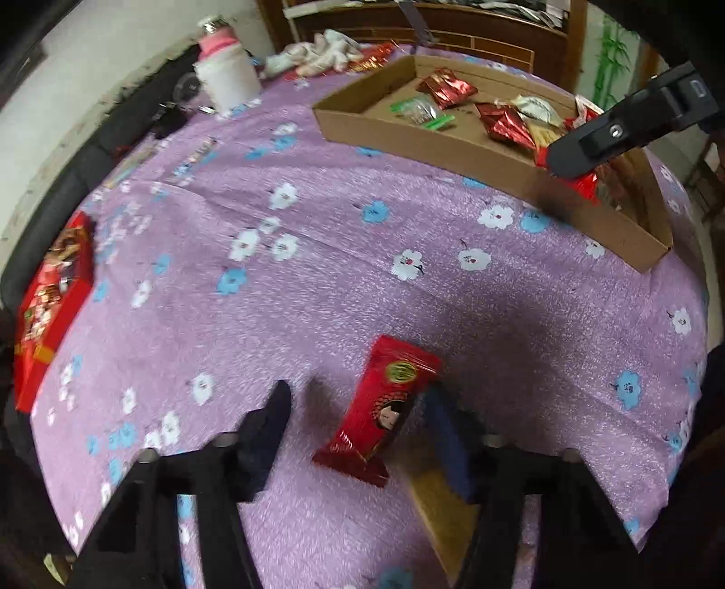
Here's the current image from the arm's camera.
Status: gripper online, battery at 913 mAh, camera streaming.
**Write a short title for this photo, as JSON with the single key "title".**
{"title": "Snacks on a purple flowered tablecloth"}

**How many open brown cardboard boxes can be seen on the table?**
There is one open brown cardboard box.

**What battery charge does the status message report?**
The status message reports a battery charge of 913 mAh.

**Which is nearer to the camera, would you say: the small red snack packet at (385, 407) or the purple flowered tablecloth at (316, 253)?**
small red snack packet

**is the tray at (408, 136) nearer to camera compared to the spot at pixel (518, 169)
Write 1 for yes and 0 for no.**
0

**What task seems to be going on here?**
A gripper seems to be reaching for a small red packet on the table to pick it up.

